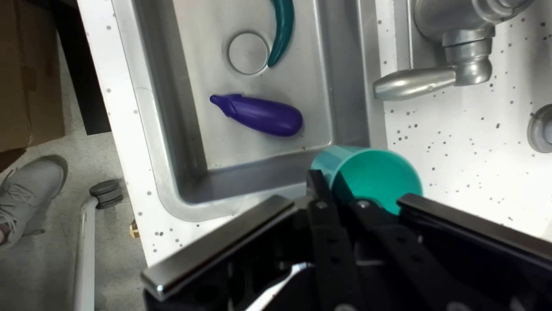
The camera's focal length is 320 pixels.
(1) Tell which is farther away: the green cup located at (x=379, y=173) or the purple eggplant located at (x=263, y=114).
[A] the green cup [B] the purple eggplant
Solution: [B]
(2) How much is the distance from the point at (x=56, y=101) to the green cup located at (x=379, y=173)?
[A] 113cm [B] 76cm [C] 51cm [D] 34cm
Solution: [B]
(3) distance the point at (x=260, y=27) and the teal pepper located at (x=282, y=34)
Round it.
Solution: 2cm
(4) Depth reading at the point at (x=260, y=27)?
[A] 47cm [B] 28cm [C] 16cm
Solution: [B]
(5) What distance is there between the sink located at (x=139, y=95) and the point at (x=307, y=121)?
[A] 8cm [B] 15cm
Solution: [B]
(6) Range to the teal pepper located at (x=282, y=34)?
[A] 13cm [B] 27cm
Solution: [B]
